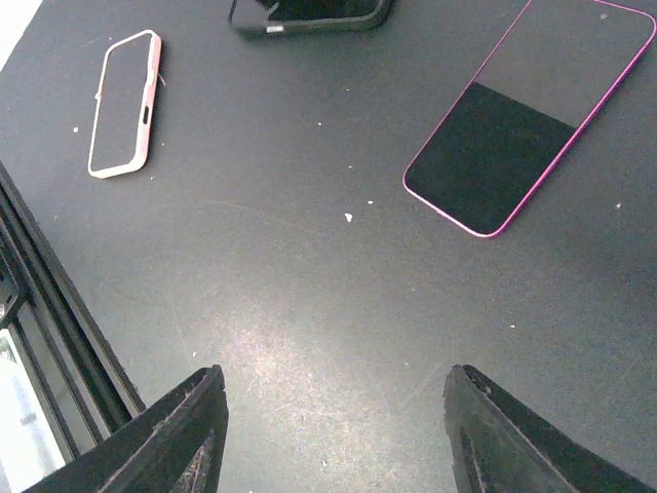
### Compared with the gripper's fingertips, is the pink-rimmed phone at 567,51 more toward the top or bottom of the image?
top

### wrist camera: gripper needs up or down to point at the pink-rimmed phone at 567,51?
up

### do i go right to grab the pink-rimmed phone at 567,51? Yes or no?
yes

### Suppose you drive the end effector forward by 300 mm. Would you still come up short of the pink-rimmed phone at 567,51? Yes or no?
no

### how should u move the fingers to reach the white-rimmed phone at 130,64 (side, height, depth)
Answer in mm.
209 to the left / 63 up / 376 forward

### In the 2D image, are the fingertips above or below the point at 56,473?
above

